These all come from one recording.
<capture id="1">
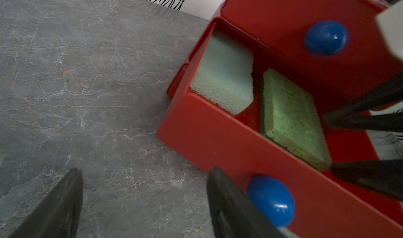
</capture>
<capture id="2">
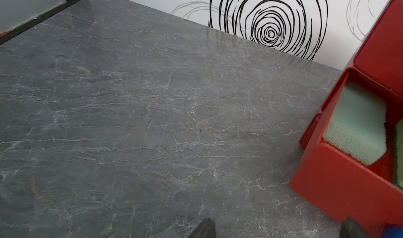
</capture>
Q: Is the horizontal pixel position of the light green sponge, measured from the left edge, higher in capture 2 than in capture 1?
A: yes
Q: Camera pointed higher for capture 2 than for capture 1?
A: yes
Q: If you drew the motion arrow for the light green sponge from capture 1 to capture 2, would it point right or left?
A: right
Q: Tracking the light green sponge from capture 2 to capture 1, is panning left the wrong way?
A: no
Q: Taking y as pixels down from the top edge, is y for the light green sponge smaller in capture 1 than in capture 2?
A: yes
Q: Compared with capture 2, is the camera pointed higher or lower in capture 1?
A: lower
